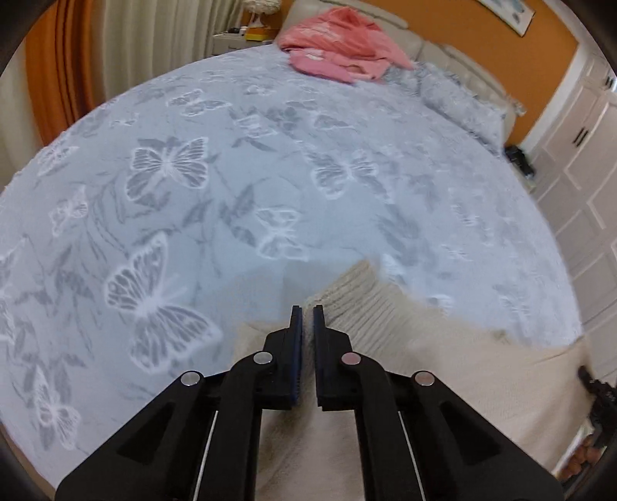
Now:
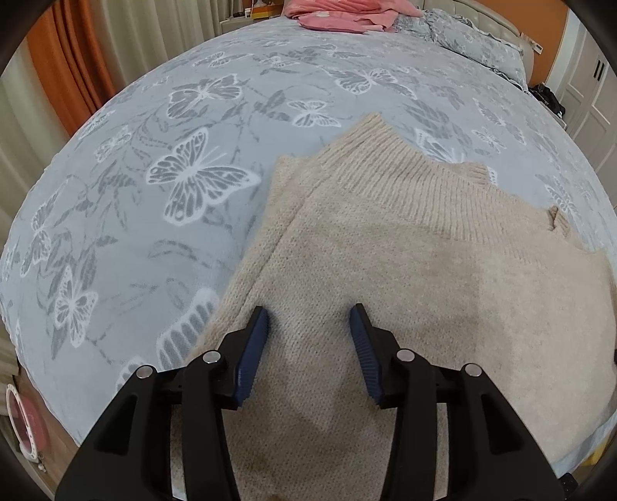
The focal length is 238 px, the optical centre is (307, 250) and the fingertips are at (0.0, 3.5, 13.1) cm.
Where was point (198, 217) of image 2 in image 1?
[165, 370]
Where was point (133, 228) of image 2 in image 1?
[100, 359]
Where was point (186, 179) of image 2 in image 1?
[146, 316]
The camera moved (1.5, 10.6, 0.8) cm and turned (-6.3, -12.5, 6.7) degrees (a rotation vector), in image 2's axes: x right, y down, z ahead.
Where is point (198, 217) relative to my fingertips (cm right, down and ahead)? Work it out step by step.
In image 1: (165, 370)
Lens distortion: too large to triangulate
Depth ≈ 15.7 cm
Right of the camera ≈ -7.8 cm
Down from the camera ≈ -2.4 cm
From the fingertips = (right, down, depth) - fingertips = (-7.8, -2.4, 15.7) - (0.0, 3.5, 13.1) = (-7.8, -5.9, 2.6) cm
Would the fingertips close on that exact spot? no
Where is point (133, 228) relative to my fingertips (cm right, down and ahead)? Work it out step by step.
In image 1: (100, 359)
Lens distortion: too large to triangulate
Depth ≈ 15.2 cm
Right of the camera ≈ -14.0 cm
Down from the camera ≈ -1.8 cm
From the fingertips = (right, down, depth) - fingertips = (-14.0, -1.8, 15.2) - (0.0, 3.5, 13.1) = (-14.0, -5.3, 2.1) cm
Would the fingertips close on that exact spot? no
